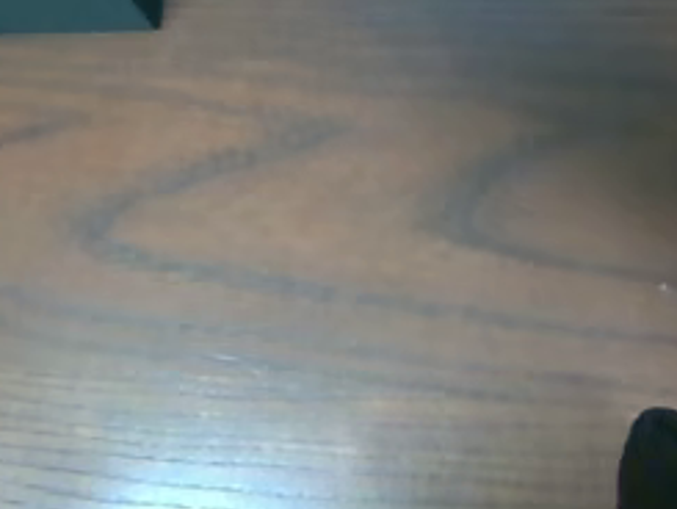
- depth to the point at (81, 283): 34.7 centimeters
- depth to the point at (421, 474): 33.4 centimeters
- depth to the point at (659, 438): 9.6 centimeters
